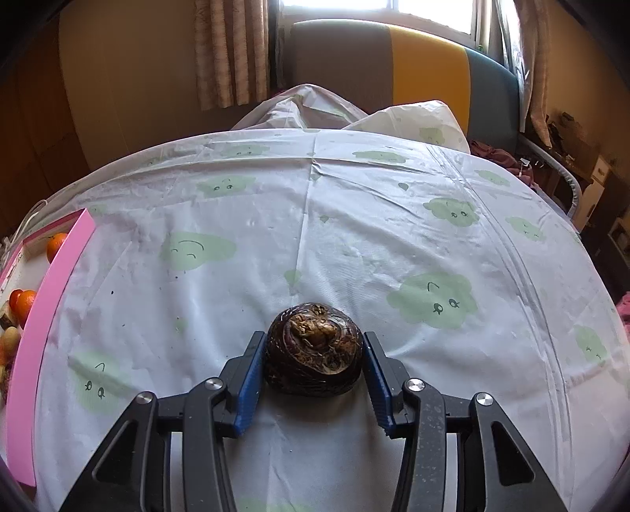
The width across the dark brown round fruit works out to 1.7 inches.
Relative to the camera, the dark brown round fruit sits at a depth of 3.9 inches.
